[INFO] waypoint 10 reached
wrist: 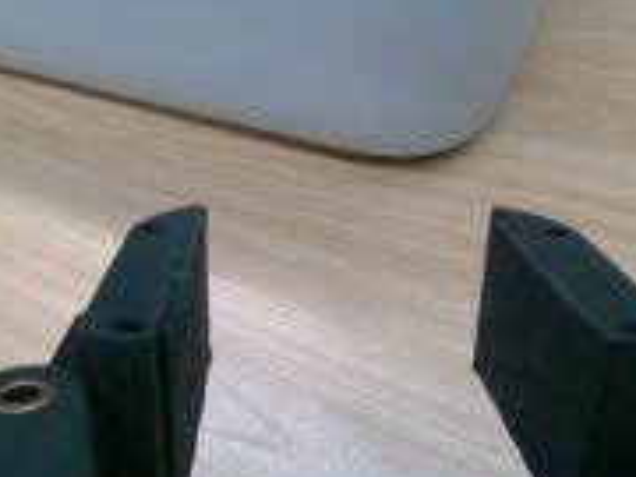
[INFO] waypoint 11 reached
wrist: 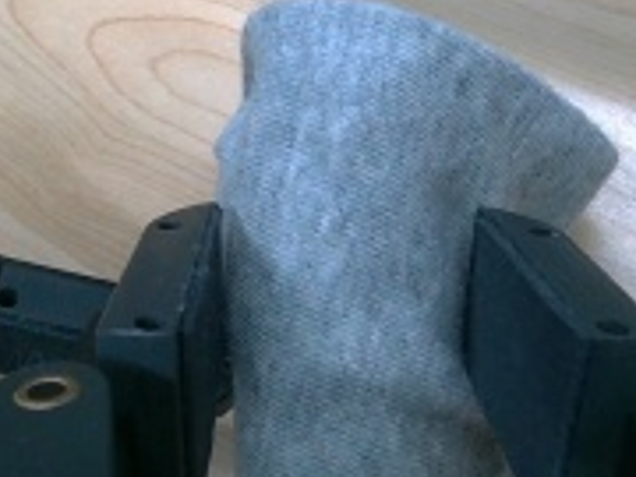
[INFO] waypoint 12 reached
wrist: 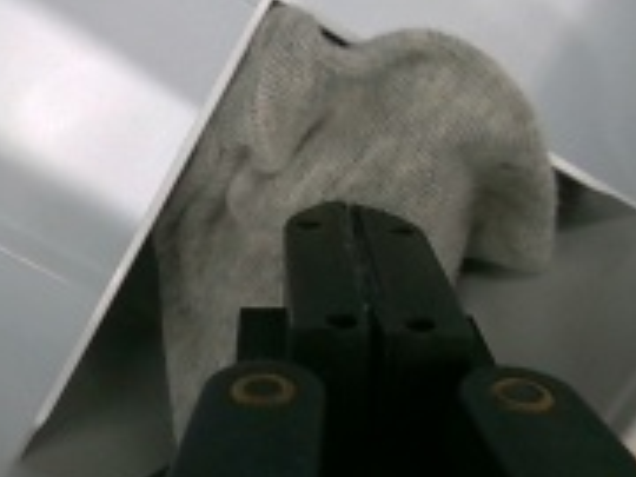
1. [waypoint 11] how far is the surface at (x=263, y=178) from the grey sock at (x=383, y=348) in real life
Somewhere around 2.3cm.
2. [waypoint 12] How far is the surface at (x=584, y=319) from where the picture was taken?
The camera is 10.8cm from the surface at (x=584, y=319).
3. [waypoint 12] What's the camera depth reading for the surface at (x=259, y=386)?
It's 7.0cm away.
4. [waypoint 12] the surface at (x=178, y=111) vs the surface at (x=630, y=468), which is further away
My answer is the surface at (x=178, y=111).
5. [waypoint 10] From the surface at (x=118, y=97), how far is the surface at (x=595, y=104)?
Approximately 13.5cm.
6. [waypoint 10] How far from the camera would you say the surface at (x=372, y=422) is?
I'd say 14.6cm.
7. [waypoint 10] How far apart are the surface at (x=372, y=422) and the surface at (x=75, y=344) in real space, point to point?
Approximately 8.5cm.
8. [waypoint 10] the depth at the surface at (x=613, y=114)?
About 21.4cm.
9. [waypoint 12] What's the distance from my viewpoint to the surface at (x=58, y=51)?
14.8cm or so.
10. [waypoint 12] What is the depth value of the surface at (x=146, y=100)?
The camera is 15.1cm from the surface at (x=146, y=100).
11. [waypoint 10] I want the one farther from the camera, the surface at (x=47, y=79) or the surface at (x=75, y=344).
That would be the surface at (x=47, y=79).
